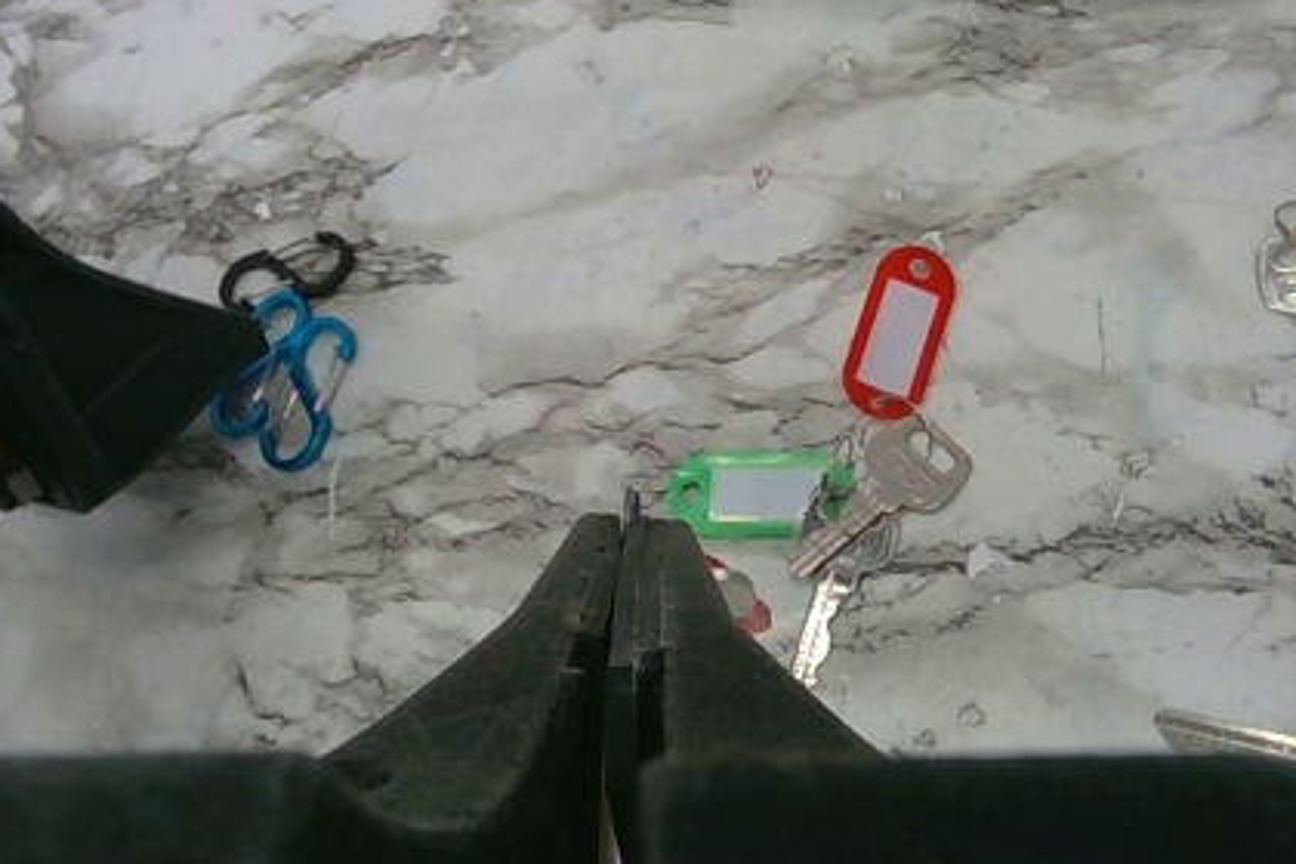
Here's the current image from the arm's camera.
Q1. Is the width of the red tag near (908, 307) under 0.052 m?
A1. Yes.

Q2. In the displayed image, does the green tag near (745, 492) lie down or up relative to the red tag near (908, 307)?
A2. Down.

